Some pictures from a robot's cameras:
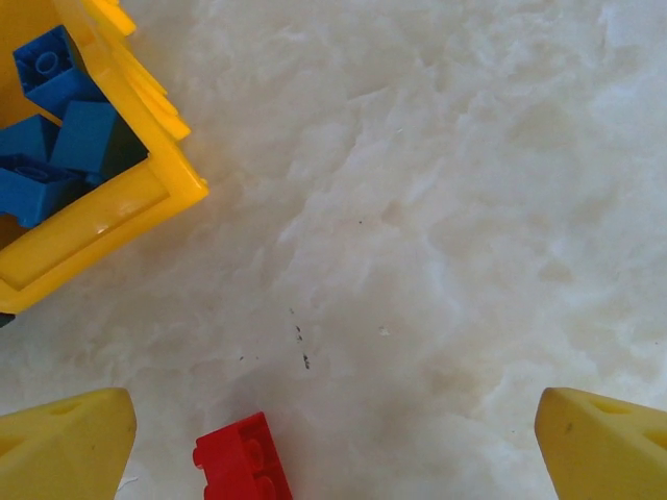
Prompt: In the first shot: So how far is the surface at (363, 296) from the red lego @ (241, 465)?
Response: 0.090 meters

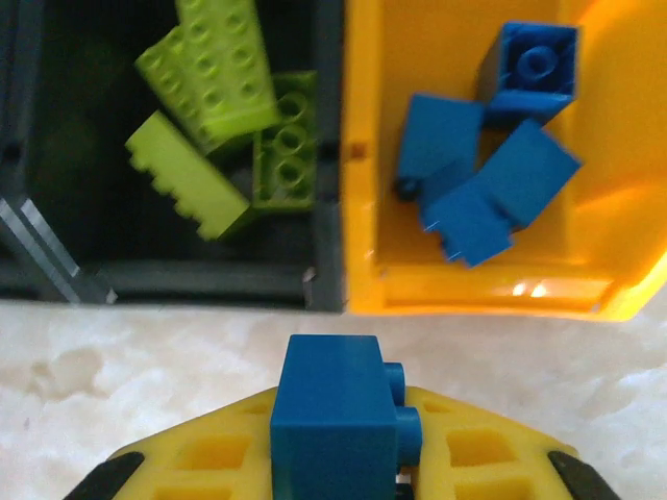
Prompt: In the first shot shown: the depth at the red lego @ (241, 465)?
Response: 0.163 meters

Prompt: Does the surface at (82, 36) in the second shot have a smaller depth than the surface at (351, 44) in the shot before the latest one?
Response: Yes

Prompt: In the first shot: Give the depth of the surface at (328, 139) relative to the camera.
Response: 0.220 meters

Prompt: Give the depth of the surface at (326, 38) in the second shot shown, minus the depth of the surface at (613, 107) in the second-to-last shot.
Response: -0.054 meters

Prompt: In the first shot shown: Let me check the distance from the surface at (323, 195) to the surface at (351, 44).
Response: 0.090 meters

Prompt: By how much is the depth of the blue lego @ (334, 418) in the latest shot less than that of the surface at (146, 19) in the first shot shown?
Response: 0.200 meters

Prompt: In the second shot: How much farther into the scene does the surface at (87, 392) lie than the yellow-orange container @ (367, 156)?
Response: 0.079 meters

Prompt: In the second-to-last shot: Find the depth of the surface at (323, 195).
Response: 0.214 meters

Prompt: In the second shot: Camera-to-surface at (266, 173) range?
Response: 0.196 meters

